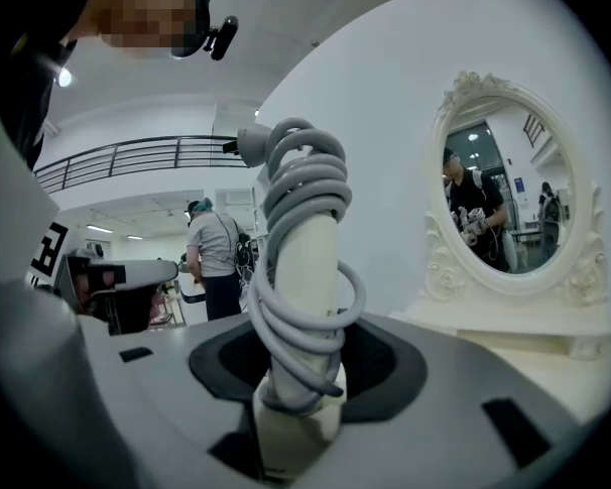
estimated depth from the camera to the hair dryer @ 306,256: 8.5 cm
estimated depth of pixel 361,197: 73.2 cm
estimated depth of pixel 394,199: 58.0 cm
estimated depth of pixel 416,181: 48.1 cm
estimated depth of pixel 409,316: 43.1 cm
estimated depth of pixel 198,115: 263.2 cm
